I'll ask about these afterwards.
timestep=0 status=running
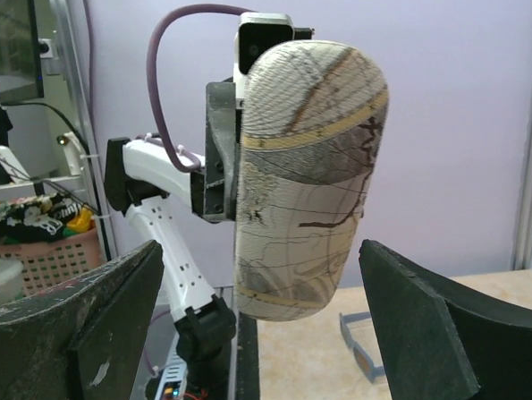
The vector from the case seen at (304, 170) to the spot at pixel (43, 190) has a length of 79.1 cm.
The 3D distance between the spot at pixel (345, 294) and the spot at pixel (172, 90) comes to 59.9 cm.
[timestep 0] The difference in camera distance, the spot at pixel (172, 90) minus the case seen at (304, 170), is 60.1 cm.
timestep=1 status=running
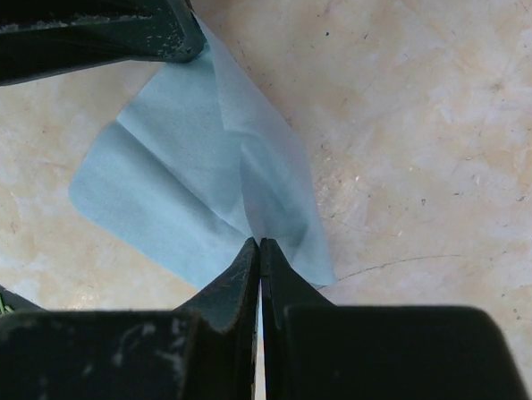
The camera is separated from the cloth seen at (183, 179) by 16.0 cm.
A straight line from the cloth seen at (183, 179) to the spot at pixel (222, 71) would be 5.0 cm long.
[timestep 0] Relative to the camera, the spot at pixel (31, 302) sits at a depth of 8.4 cm.
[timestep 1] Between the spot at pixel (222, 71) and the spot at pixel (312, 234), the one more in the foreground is the spot at pixel (222, 71).
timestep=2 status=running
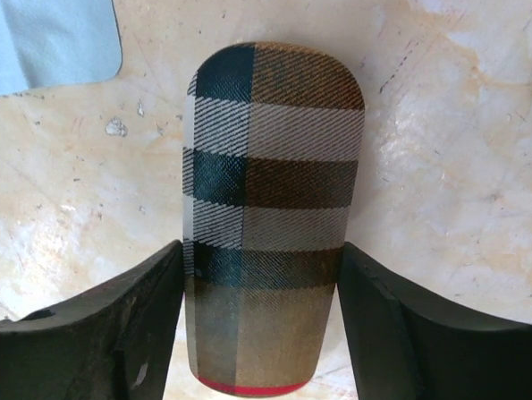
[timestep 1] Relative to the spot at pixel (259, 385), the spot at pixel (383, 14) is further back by 5.9 cm.
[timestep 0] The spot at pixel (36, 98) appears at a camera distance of 58.0 cm.
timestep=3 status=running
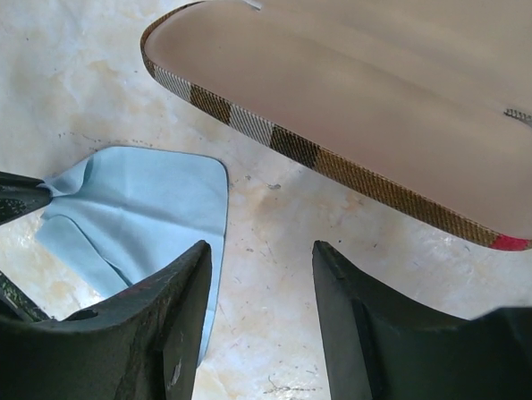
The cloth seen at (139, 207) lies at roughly 20.6 cm from the camera.
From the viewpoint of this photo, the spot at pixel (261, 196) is 17.9 cm away.
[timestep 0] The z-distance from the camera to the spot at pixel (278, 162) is 14.5 cm.
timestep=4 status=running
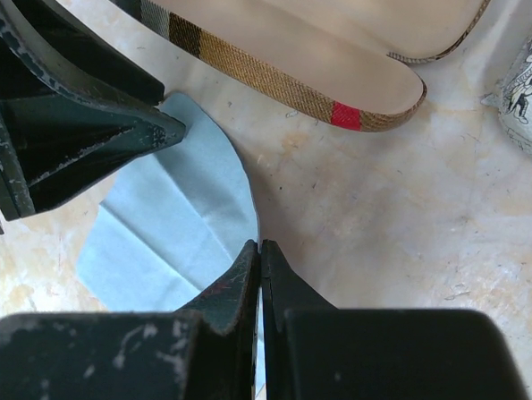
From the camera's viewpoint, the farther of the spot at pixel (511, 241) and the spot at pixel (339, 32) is the spot at pixel (339, 32).
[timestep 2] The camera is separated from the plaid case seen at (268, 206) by 11.7 cm.
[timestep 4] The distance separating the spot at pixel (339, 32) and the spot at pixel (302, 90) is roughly 7.0 cm.
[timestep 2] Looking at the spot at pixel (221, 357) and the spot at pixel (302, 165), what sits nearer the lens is the spot at pixel (302, 165).
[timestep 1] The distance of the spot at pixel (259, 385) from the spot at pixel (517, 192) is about 15.9 cm.
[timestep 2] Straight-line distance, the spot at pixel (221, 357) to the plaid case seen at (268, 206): 6.7 cm.
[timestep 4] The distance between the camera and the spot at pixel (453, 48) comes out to 13.2 cm.
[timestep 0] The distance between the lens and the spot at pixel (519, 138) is 81.6 cm.
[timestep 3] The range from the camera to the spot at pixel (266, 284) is 18.9 cm.
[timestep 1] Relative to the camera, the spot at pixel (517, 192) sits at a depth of 17.0 cm.
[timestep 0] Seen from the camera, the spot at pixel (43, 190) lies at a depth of 76.0 cm.
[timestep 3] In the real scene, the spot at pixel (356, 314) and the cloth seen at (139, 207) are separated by 16.0 cm, point to point.
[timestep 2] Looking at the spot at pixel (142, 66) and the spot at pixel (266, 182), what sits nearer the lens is the spot at pixel (266, 182).
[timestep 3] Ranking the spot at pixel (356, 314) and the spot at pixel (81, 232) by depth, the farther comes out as the spot at pixel (81, 232).
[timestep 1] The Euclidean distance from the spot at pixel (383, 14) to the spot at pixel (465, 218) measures 10.5 cm.
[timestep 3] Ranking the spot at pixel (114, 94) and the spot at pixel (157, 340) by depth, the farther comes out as the spot at pixel (114, 94).
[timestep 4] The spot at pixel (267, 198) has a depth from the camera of 17.5 cm.
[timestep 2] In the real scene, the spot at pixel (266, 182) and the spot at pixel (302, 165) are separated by 1.3 cm, point to point.
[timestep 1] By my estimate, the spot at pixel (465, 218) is 17.2 cm from the camera.
